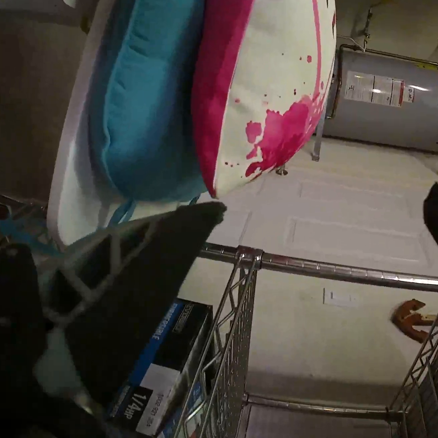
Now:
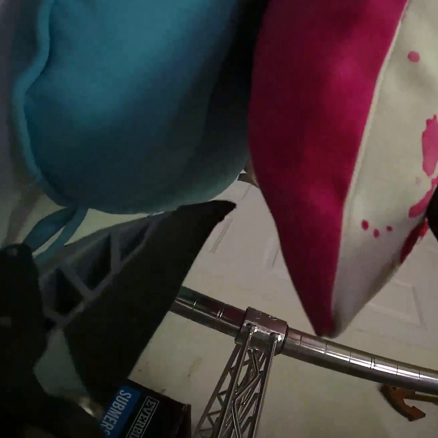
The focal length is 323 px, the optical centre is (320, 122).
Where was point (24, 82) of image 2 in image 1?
[103, 150]
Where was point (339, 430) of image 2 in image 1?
[359, 356]
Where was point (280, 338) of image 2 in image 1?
[258, 258]
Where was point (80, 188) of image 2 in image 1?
[132, 187]
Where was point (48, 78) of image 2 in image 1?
[112, 147]
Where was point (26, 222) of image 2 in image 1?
[106, 214]
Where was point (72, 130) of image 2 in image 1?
[125, 163]
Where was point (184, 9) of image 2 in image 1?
[154, 107]
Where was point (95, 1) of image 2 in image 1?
[122, 116]
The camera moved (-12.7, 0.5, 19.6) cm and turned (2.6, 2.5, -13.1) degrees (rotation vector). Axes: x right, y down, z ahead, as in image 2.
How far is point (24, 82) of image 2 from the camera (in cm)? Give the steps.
Match in image 1: (103, 150)
Lens distortion: too large to triangulate
Depth ≈ 10.4 cm
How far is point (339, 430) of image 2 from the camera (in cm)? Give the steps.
Match in image 1: (359, 356)
Lens distortion: too large to triangulate
Depth ≈ 62.8 cm
